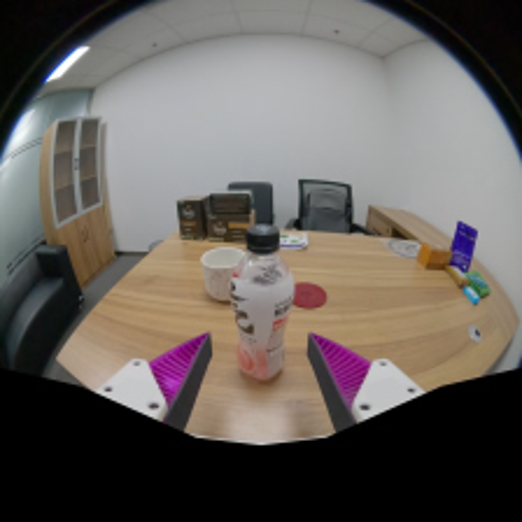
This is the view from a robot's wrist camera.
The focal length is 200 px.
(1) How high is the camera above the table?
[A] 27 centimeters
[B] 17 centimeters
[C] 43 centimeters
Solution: [A]
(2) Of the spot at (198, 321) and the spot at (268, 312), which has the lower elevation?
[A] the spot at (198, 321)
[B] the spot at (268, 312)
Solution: [A]
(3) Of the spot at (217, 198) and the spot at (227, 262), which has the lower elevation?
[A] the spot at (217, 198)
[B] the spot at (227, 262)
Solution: [B]
